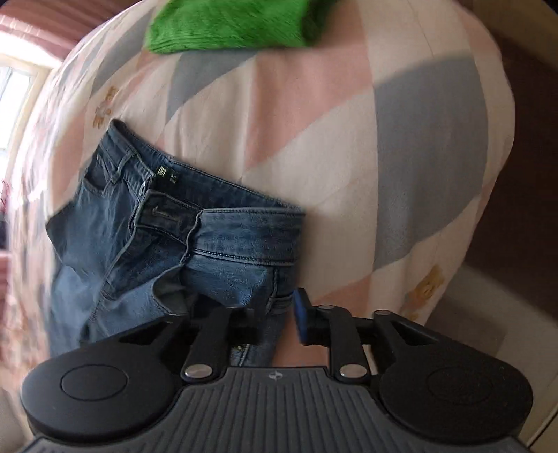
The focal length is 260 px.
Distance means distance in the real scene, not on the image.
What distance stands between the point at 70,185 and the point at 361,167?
0.535 metres

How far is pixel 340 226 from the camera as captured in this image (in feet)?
0.645

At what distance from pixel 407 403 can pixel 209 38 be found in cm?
34.5

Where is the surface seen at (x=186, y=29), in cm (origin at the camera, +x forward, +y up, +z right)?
(24.4, 27.2, -11.6)

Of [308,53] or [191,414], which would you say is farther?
[308,53]

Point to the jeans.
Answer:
(168, 223)

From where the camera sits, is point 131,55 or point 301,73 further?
point 131,55

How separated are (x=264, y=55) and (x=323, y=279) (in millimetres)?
234

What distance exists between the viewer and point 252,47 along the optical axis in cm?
23.1

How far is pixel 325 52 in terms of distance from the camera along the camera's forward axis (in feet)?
0.671

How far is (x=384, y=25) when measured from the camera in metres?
0.184

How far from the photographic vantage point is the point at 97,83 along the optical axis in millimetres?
395

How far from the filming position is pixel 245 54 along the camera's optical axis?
237 mm

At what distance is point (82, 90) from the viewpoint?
0.415 m

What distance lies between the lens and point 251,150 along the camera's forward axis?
0.746ft

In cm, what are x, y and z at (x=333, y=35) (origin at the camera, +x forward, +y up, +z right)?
(20.3, 20.8, 5.8)

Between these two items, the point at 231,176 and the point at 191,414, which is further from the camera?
the point at 231,176

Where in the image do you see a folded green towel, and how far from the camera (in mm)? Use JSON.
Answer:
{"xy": [229, 23], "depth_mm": 215}

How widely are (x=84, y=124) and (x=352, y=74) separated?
1.694 feet
